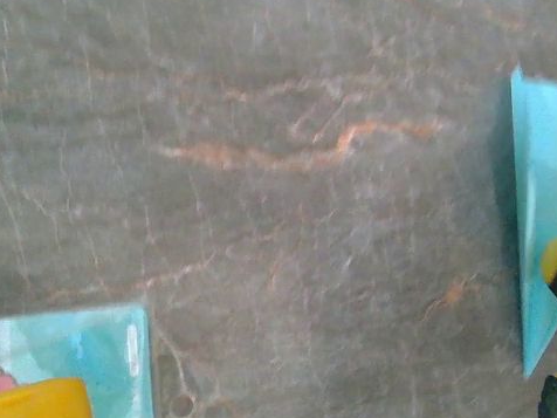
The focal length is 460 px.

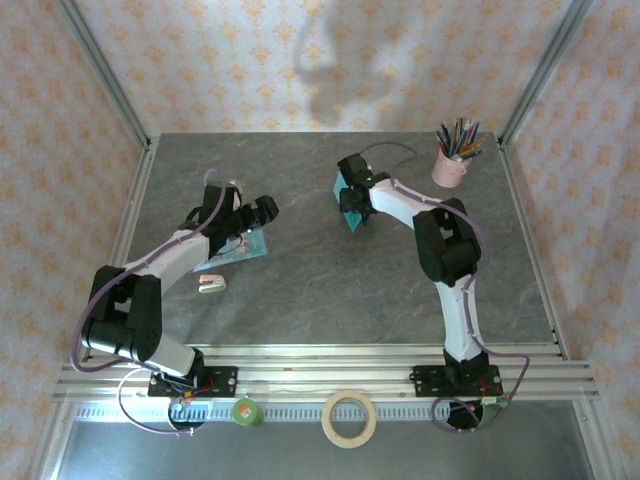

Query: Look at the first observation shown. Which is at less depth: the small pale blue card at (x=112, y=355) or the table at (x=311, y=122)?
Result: Looks like the small pale blue card.
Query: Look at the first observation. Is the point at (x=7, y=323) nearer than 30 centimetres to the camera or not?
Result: yes
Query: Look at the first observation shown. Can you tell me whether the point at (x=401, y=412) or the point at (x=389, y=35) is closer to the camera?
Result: Looks like the point at (x=401, y=412).
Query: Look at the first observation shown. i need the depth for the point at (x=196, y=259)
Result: Looks like 19.1 centimetres.
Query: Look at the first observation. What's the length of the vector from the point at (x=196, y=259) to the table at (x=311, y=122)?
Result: Looks like 9.3 centimetres.
